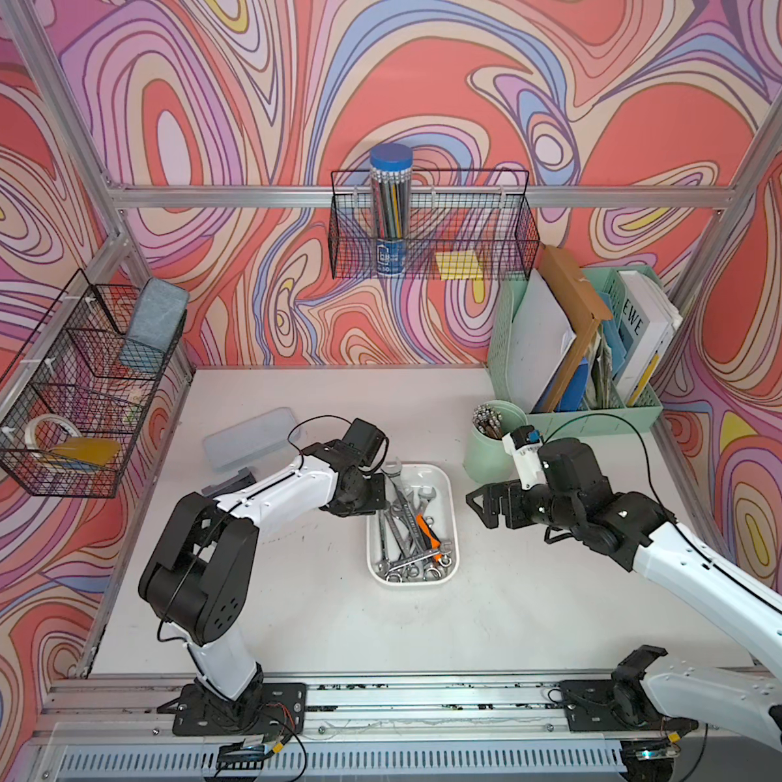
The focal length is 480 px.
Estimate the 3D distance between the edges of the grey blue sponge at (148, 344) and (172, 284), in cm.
11.3
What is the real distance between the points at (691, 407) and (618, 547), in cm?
69.3
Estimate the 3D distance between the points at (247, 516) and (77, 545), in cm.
54.7
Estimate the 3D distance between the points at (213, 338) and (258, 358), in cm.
11.8
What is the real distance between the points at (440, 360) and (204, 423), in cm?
60.7
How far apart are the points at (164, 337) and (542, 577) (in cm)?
80.8
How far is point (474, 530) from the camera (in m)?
0.94
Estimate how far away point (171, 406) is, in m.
1.20
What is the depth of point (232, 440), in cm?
108.2
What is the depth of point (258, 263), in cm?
104.6
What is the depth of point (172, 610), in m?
0.47
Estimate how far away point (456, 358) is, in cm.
125.1
